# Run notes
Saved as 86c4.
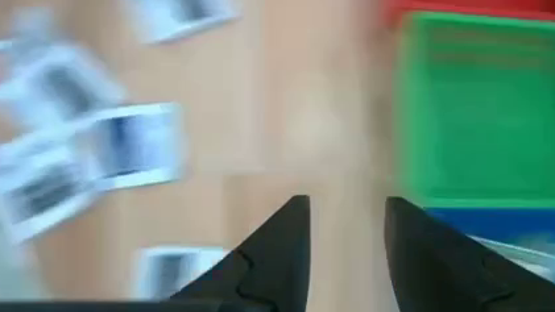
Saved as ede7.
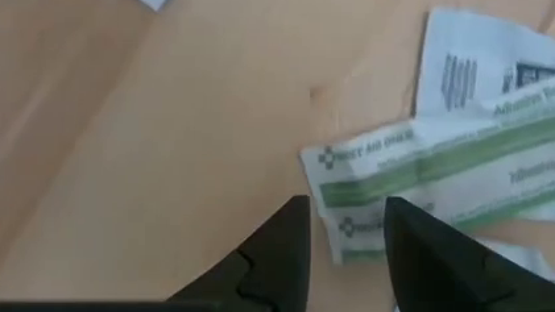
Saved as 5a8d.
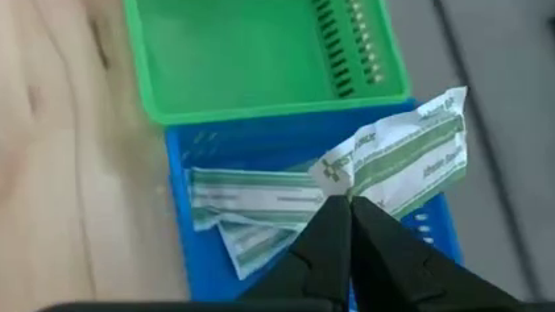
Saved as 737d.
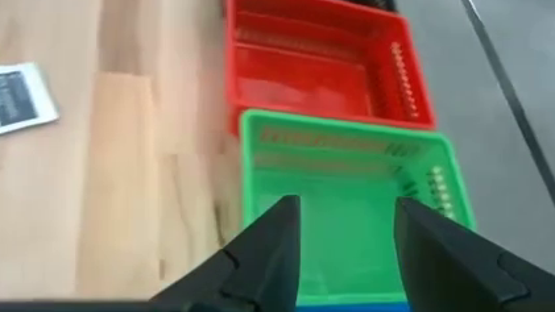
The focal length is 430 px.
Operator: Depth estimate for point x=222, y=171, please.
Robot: 297 mm.
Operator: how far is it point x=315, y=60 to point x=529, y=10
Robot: 2462 mm.
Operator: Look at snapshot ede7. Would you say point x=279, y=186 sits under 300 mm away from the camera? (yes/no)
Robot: Yes.
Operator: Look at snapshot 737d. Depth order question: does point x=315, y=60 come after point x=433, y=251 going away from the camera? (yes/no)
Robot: Yes.
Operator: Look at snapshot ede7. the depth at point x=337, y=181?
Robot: 117 mm.
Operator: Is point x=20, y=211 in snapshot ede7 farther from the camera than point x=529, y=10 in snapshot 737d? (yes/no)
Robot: No.
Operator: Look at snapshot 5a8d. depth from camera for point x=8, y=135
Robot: 202 mm.
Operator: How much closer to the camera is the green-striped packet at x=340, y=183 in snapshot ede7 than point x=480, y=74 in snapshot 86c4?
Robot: 178 mm.
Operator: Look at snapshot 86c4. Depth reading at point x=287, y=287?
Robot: 67 mm.
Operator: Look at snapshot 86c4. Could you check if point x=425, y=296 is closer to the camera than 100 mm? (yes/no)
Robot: Yes.
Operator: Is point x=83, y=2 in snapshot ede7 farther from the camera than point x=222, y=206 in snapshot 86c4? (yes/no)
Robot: No.
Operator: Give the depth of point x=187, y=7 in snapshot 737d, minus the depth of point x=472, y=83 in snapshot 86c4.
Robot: 61 mm.
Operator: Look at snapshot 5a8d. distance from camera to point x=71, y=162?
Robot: 212 mm.
